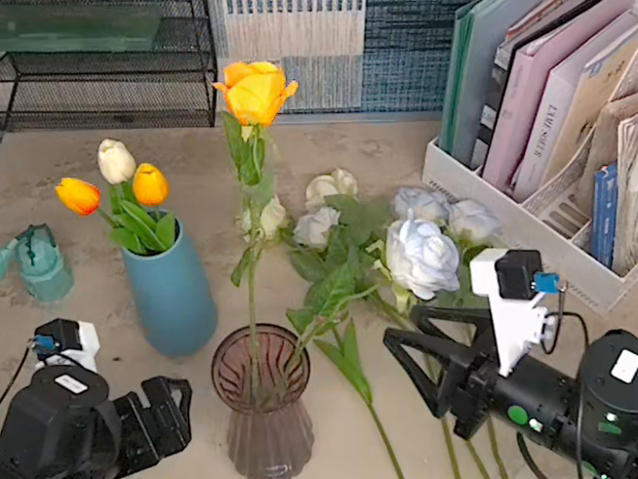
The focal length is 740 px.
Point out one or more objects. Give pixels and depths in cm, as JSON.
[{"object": "white tulip", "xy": [116, 163], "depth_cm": 74.6}, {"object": "orange red tulip", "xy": [83, 197], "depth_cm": 74.3}, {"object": "yellow orange tulip", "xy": [150, 185], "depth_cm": 72.2}, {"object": "blue cylindrical vase", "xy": [168, 284], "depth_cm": 81.3}, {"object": "white file organizer", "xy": [592, 133], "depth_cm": 100.8}, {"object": "cream rose", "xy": [338, 183], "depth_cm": 109.1}]
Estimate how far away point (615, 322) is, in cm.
99.4
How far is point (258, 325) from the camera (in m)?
0.746
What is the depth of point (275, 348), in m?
0.759
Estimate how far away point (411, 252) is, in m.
0.624
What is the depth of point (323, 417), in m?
0.928
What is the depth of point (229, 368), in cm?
74.3
